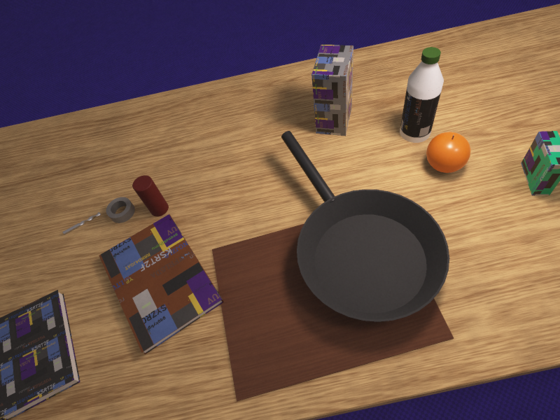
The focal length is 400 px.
<question>What is the depth value of the box located at <542, 163>?</question>
<answer>About 67cm</answer>
<question>How far into the scene is the surface at <152, 323>, counting from the camera?</question>
<answer>About 66cm</answer>
<question>Give the depth of the surface at <529, 141> relative to the camera.</question>
<answer>About 78cm</answer>
<question>Report the depth value at the surface at <150, 45>.</question>
<answer>About 242cm</answer>
<question>Along the viewing direction, how far away is the pan located at <369, 250>?</question>
<answer>About 69cm</answer>
